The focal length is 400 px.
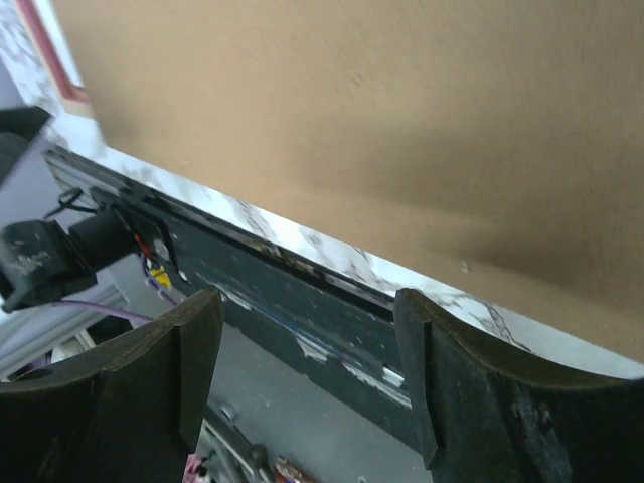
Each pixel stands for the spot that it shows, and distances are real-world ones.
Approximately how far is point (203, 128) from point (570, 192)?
0.629ft

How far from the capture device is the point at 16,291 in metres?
0.39

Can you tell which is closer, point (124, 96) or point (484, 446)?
point (484, 446)

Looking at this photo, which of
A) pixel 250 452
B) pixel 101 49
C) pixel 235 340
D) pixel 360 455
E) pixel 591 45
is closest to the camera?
pixel 591 45

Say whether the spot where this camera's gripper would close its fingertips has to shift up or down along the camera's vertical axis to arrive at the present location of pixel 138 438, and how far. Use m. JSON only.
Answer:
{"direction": "down", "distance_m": 0.019}

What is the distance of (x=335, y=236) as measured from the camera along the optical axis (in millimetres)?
208

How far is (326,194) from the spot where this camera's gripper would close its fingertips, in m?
0.06

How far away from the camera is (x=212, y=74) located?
20.7cm

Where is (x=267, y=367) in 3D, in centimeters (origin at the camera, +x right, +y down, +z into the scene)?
(-6.3, 13.6, 43.2)

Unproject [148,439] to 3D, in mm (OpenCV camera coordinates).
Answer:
(-37, 41, 83)

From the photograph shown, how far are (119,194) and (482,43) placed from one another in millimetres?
470

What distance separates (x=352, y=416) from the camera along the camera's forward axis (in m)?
0.35

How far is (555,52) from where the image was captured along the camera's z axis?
4.45 inches

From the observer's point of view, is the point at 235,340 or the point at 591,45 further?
the point at 235,340

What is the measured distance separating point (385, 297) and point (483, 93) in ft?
0.46

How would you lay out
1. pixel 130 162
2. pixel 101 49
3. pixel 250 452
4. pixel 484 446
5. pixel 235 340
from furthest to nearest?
pixel 250 452 > pixel 235 340 > pixel 130 162 > pixel 101 49 > pixel 484 446

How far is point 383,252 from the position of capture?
0.630 feet

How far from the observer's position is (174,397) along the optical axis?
9.7 cm

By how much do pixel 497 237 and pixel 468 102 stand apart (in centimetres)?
5.3

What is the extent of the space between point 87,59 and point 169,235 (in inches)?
7.97

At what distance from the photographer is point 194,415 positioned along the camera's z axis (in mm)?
111

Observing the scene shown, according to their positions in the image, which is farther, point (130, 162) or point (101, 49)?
point (130, 162)

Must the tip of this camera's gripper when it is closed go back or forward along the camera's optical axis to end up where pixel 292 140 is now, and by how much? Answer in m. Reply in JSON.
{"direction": "forward", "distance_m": 0.044}

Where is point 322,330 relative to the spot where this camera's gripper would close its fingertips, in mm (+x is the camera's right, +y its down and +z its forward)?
(4, 49, 162)

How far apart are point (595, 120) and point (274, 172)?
145 mm

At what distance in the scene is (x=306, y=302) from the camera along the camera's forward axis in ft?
1.01

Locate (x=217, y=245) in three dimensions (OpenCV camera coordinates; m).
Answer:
(-0.099, 0.001, 0.367)
